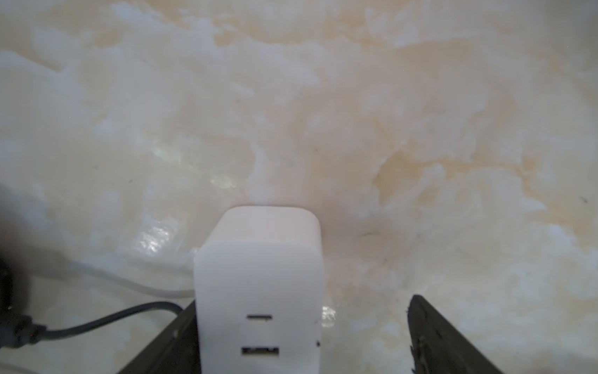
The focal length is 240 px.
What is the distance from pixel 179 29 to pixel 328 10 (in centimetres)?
5.0

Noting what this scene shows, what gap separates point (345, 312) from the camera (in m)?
0.106

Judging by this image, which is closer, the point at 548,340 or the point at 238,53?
the point at 238,53

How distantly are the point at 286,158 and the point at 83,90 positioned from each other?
2.85 inches

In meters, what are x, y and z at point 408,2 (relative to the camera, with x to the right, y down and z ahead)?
(0.037, -0.058, 0.074)

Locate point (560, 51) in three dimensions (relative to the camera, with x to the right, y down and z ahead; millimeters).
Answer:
(93, -45, 77)

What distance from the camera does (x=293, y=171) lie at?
0.090 meters

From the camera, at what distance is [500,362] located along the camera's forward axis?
0.114m

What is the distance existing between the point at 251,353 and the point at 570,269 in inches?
5.43

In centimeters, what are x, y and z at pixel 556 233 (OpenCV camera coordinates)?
(11.0, 1.8, 9.6)

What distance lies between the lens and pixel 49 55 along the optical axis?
0.264ft

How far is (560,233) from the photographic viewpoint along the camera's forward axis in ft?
0.314

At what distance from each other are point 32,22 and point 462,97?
0.147m

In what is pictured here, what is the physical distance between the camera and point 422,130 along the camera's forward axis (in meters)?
0.085

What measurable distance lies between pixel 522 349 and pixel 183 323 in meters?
0.152

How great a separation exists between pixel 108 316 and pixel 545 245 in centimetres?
18.8

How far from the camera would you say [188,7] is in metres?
0.076

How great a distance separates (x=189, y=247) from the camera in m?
0.099

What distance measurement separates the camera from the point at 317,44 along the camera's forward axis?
0.078m

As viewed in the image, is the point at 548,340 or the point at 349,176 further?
the point at 548,340

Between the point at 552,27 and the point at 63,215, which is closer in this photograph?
the point at 552,27
